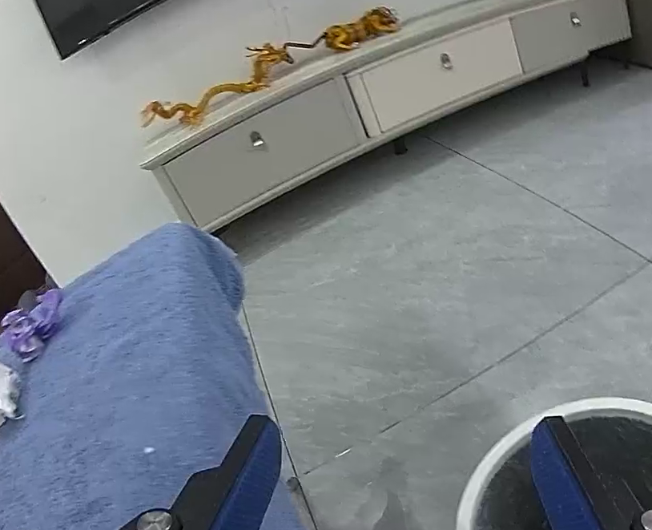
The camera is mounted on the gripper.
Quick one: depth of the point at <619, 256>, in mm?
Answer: About 894 millimeters from the camera.
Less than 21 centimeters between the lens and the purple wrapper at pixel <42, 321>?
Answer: No
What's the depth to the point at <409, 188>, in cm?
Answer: Estimated at 146.7 centimeters.
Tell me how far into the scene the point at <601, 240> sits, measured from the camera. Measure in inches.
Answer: Close to 37.7 inches.
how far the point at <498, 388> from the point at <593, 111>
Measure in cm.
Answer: Approximately 118.4 centimeters.
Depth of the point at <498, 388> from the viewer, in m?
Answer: The camera is 0.782 meters from the point at <498, 388>.
